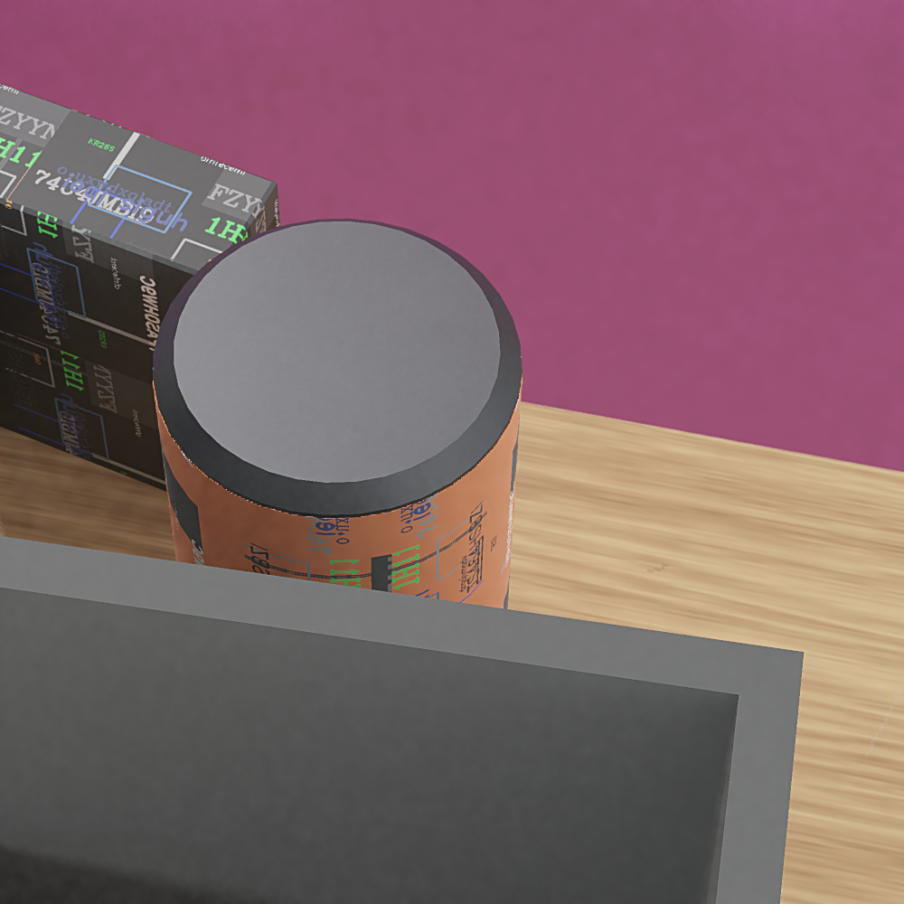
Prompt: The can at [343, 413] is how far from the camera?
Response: Roughly 18.1 inches

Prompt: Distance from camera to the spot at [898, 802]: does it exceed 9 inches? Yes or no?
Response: Yes

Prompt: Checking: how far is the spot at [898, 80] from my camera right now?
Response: Roughly 32.5 inches

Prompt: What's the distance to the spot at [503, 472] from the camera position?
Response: Roughly 18.7 inches

